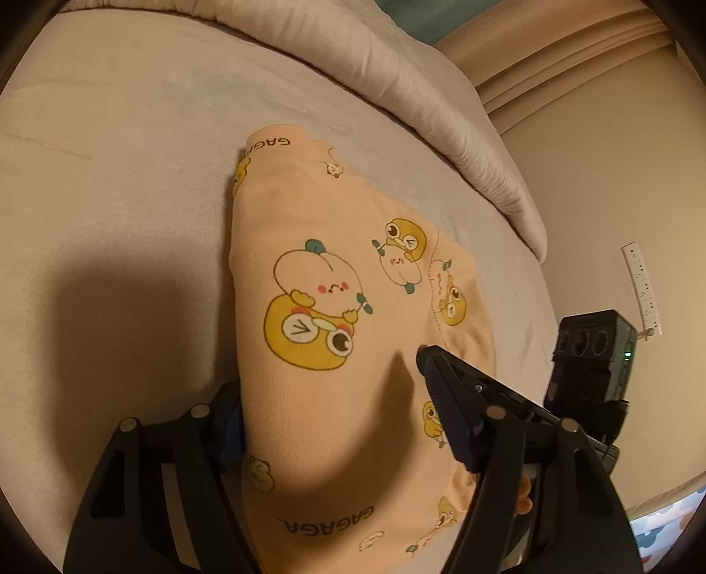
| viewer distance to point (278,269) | 9.1 centimeters. |
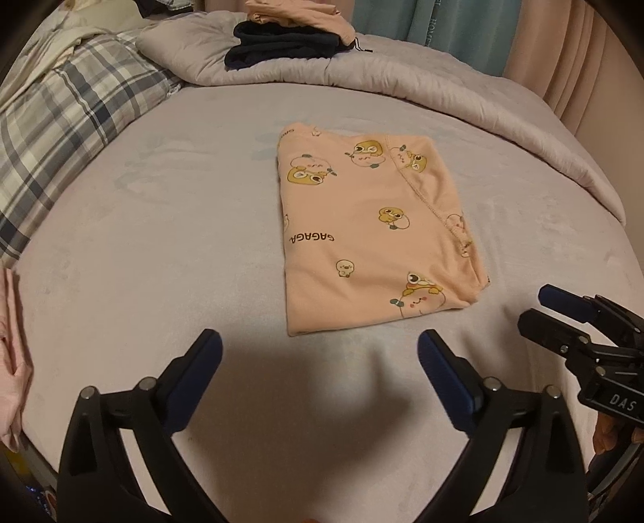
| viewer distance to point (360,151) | 24.6 centimeters. |
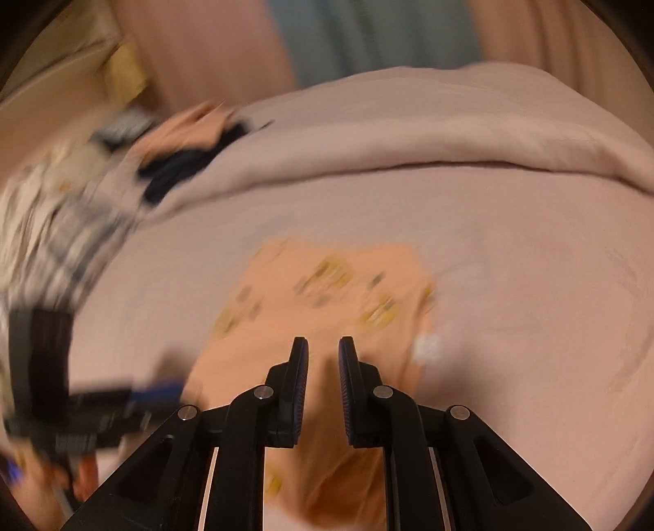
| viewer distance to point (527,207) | 21.6 centimeters. |
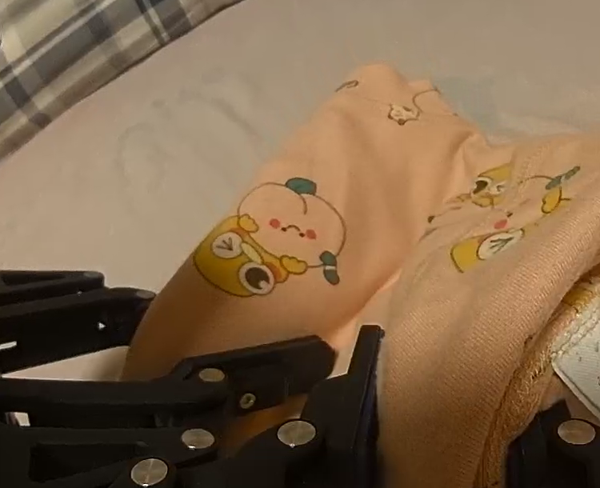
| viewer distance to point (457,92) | 26.0 centimeters. |
